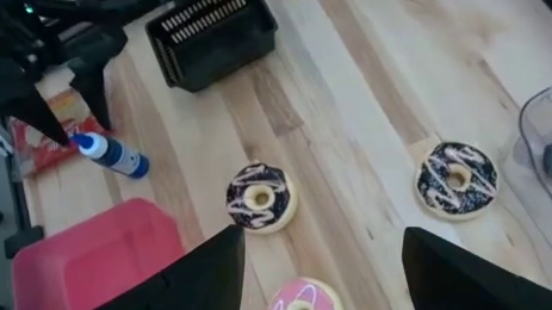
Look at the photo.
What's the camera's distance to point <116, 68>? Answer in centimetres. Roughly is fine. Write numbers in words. Sixty centimetres.
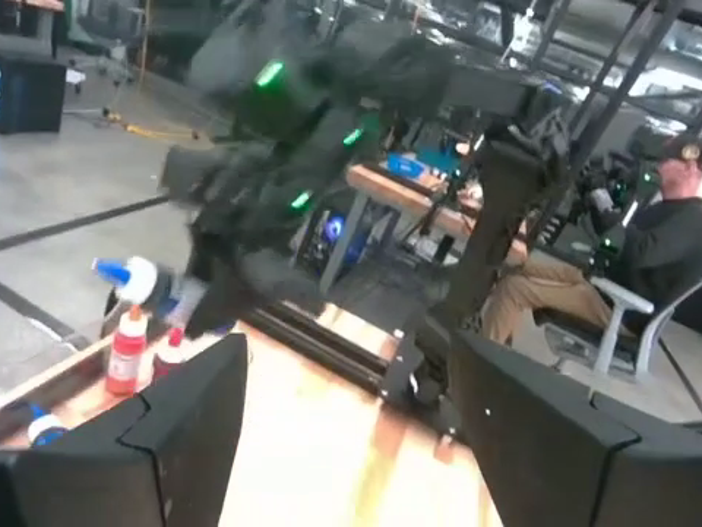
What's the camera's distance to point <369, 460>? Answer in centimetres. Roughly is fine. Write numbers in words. Sixty centimetres.
